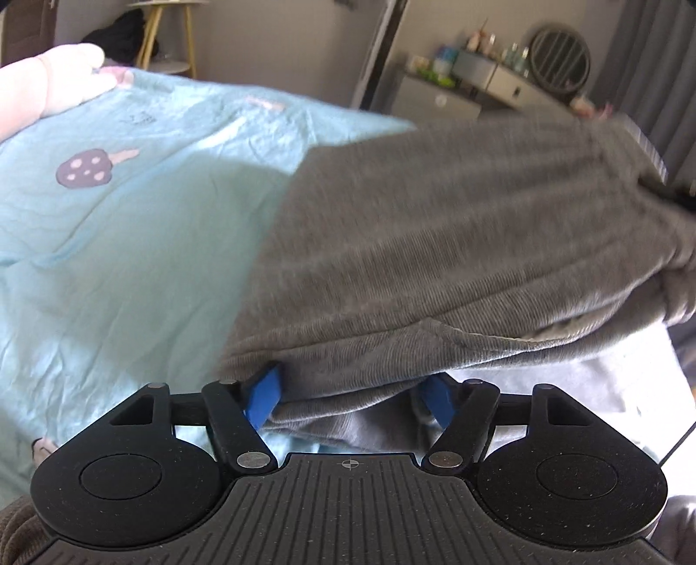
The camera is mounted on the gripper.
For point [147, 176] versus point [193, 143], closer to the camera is point [147, 176].
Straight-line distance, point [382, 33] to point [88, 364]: 163cm.
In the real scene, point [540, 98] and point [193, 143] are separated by 157cm, point to point.
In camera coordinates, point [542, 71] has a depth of 132cm.
